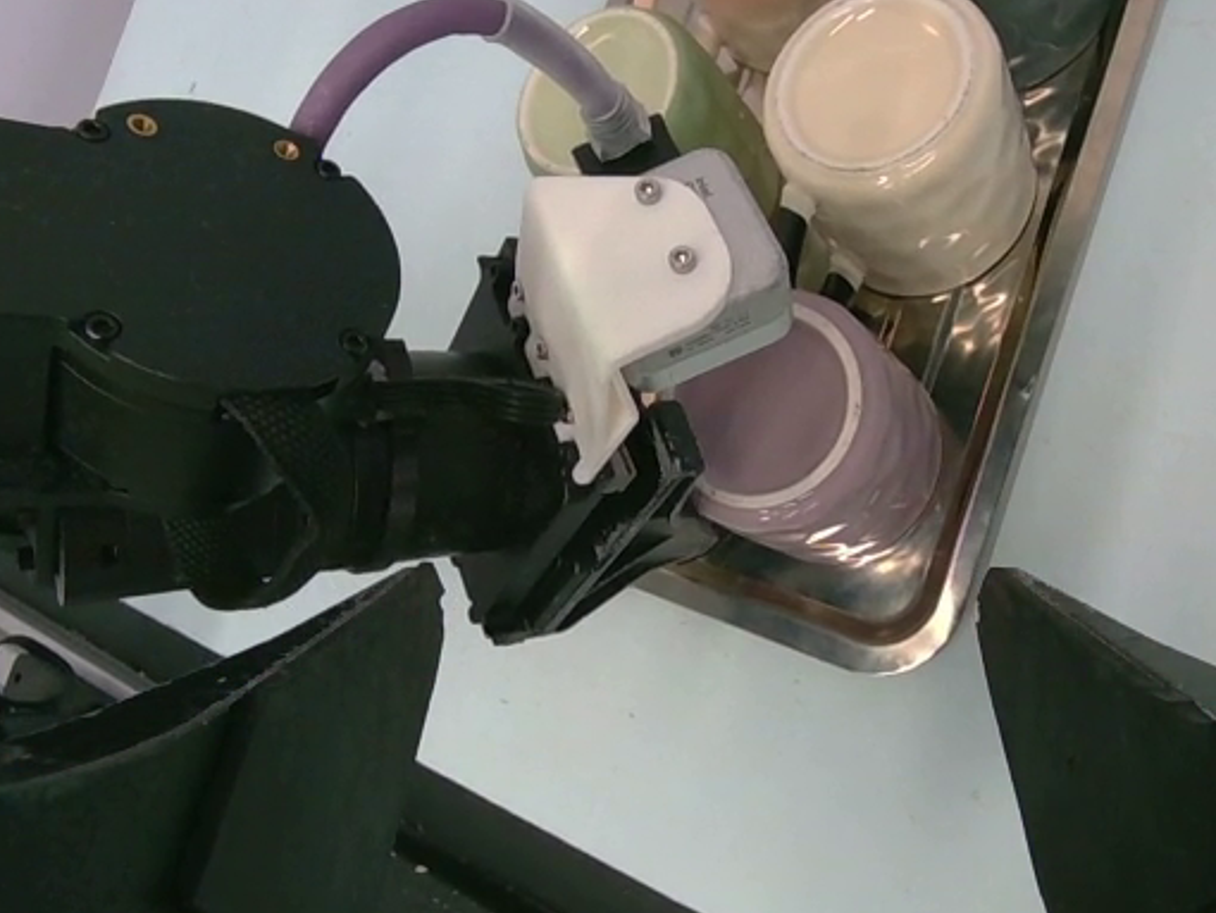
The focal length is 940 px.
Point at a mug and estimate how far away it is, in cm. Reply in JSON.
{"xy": [892, 113], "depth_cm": 30.4}
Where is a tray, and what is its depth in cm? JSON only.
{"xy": [978, 342], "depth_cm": 36.4}
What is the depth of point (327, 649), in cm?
10.6
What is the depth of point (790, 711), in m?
0.37
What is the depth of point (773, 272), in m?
0.20
